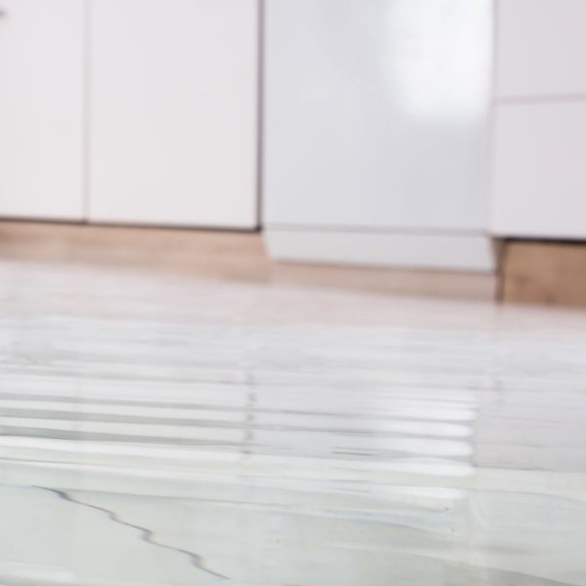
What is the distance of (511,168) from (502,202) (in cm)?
7

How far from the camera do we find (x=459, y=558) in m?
0.49

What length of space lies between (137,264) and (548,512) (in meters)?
2.38

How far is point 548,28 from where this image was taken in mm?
2007

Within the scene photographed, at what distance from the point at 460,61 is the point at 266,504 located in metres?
1.72

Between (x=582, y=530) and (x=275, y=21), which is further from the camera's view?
(x=275, y=21)

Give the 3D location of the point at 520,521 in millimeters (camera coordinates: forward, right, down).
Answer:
(542, 115, 116)

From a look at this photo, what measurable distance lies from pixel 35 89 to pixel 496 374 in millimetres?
2350

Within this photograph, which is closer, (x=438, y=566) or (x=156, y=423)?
(x=438, y=566)

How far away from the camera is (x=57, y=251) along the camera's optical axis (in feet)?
10.1

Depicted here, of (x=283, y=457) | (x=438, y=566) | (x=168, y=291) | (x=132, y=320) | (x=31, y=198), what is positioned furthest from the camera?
(x=31, y=198)

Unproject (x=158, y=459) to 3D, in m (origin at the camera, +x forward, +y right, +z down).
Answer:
(0.61, -0.08, 0.10)

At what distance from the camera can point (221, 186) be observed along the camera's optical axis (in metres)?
2.59

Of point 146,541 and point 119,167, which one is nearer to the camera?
point 146,541

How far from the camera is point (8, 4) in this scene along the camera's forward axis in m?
3.12

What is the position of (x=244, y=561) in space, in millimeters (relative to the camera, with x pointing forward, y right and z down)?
(468, -22, 120)

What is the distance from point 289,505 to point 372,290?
1800 mm

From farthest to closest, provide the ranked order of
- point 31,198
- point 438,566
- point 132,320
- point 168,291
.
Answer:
point 31,198, point 168,291, point 132,320, point 438,566

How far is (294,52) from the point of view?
7.83 ft

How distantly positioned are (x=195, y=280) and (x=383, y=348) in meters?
1.26

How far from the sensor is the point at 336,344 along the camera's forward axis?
49.6 inches

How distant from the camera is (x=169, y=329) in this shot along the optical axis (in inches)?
53.4

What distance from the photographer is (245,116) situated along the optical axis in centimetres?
252
